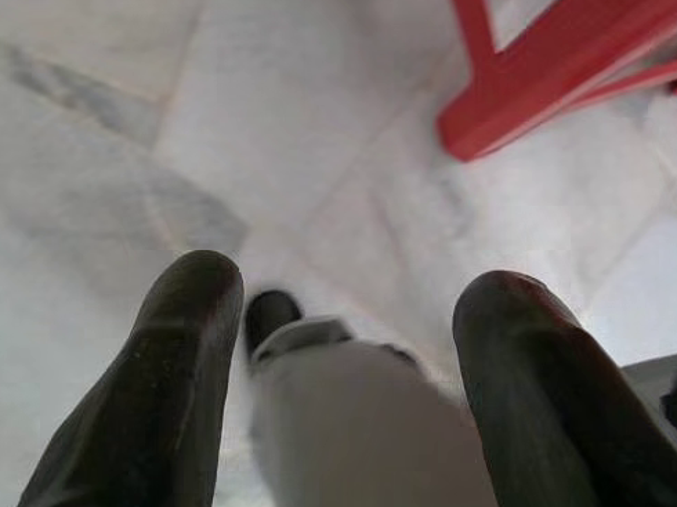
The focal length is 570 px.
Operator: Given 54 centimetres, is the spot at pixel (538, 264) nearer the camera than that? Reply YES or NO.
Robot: NO
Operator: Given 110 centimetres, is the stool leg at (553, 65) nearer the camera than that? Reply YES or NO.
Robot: YES
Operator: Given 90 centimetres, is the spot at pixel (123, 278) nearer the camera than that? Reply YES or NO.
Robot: YES
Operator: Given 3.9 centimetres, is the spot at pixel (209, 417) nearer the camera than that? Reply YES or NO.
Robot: NO
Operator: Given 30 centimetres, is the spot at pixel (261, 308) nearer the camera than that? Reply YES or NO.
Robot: NO
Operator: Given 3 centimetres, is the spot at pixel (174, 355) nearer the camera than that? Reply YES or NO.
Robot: NO
